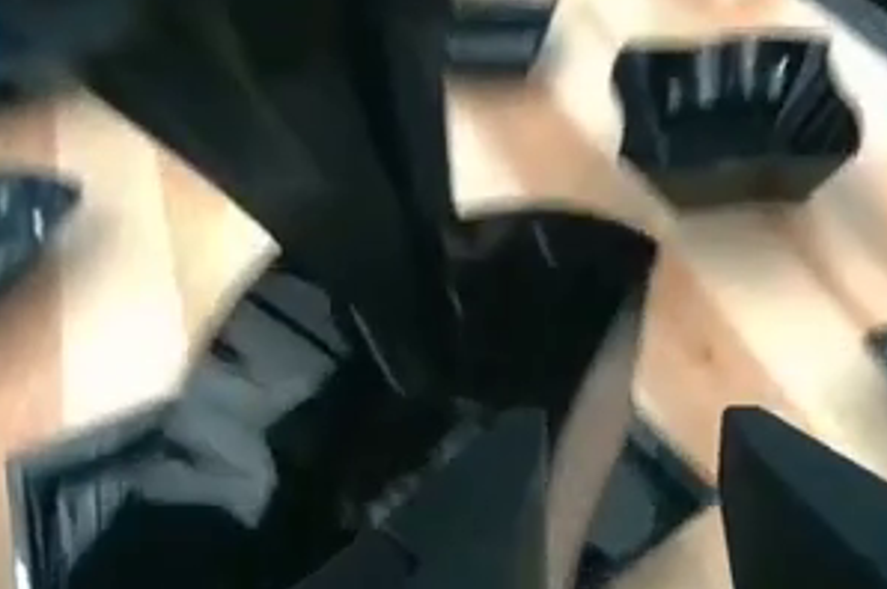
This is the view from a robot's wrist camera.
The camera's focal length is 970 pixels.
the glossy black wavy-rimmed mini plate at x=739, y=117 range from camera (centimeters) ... 36.3
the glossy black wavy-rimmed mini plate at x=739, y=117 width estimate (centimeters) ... 8.4
